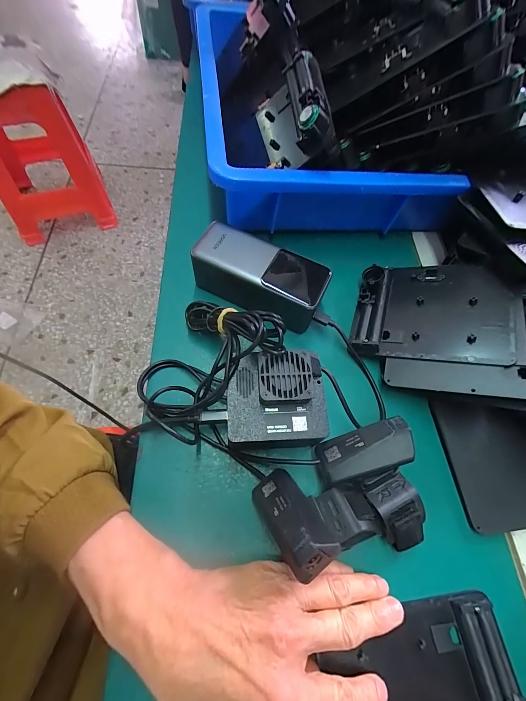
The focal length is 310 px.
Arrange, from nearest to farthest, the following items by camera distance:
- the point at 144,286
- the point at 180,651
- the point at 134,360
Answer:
the point at 180,651
the point at 134,360
the point at 144,286

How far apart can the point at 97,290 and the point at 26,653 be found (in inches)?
46.63

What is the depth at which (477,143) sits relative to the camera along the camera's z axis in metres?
0.306

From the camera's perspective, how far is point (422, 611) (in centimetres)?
21.7

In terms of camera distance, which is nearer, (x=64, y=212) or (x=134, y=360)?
(x=134, y=360)

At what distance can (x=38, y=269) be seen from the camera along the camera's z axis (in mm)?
1245

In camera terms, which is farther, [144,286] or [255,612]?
[144,286]

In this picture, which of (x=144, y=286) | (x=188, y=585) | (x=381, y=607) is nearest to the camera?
(x=188, y=585)

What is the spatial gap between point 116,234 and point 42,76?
525 millimetres

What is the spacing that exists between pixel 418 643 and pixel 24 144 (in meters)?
1.824

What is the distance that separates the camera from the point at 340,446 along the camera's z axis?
23.1cm

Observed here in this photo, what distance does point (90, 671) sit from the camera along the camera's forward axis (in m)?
0.289

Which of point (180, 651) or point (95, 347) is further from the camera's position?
point (95, 347)

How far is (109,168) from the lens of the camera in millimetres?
1573

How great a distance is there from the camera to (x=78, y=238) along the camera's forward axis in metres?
1.320

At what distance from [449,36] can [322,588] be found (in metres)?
0.405

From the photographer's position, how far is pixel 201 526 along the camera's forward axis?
0.756 feet

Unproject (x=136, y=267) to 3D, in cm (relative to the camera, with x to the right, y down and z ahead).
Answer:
(-53.5, -35.2, 129.0)

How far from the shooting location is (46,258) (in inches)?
50.11

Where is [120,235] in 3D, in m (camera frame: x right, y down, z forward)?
(-0.629, -0.507, 1.350)

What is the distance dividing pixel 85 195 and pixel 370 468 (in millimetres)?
1492

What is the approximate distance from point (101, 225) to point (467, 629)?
1.616 meters

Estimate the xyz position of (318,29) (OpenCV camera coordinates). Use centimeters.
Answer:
(6.7, -38.4, 36.5)
